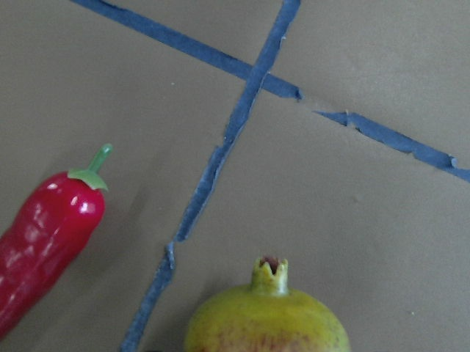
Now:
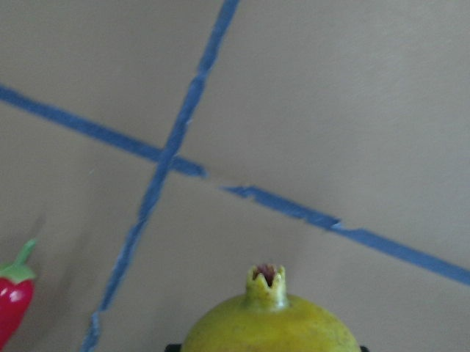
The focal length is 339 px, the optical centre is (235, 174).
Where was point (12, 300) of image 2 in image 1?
[82, 211]
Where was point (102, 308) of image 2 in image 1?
[179, 238]
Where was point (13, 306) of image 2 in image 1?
[83, 219]
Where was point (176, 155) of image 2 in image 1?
[269, 72]
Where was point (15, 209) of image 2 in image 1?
[83, 121]
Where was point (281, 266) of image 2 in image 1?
[385, 205]
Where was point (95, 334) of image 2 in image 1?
[170, 267]
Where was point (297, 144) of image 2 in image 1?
[405, 70]
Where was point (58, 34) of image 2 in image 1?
out of view
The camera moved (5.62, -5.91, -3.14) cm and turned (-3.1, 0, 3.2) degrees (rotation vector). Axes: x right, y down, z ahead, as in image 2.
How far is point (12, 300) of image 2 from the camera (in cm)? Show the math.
In image 1: (82, 211)
Lens distortion: small
With the camera's turn undone = (82, 211) rotated by (3.1, 0, -3.2) degrees = (85, 201)
Disparity in y = 201 - 300 = -99 px
Pixels from centre = 201 - 174 = 27 px
Depth = (focal length * move down - pixels from centre * move ahead) / disparity = (339 * (-5.91) - 27 * (-3.14)) / (-99) = (-2003.49 - (-84.78)) / (-99) = -1918.71 / (-99) = 19.4 cm
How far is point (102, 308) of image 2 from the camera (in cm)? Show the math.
In image 1: (179, 238)
Lens distortion: small
With the camera's turn undone = (179, 238) rotated by (3.1, 0, -3.2) degrees = (183, 222)
Disparity in y = 222 - 308 = -86 px
Pixels from centre = 222 - 174 = 48 px
Depth = (focal length * move down - pixels from centre * move ahead) / disparity = (339 * (-5.91) - 48 * (-3.14)) / (-86) = (-2003.49 - (-150.72)) / (-86) = -1852.77 / (-86) = 21.5 cm
